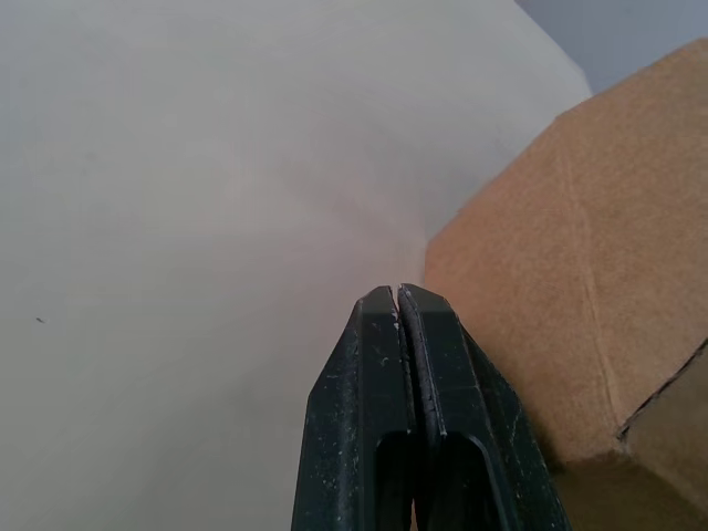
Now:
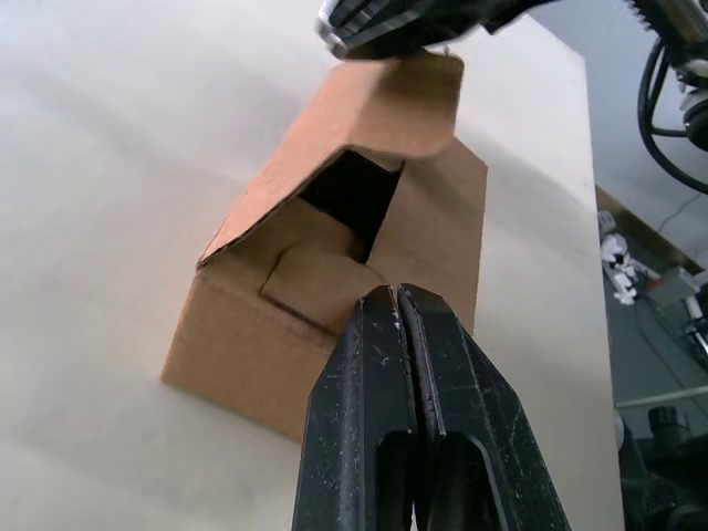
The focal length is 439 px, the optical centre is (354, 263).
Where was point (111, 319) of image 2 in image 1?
hidden
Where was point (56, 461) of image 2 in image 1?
out of view
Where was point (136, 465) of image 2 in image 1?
out of view
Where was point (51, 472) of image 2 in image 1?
out of view
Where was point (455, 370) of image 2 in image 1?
on the gripper
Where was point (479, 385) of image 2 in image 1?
on the gripper
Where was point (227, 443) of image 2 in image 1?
out of view
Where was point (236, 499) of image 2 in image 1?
out of view
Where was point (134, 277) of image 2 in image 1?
hidden
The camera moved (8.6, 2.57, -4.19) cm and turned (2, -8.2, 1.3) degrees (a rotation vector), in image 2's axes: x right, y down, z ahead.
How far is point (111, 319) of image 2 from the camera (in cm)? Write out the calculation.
In image 1: hidden, so can't triangulate
Depth ~ 13.3 cm
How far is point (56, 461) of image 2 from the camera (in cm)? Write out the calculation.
In image 1: out of view, so can't triangulate
Depth ~ 11.0 cm
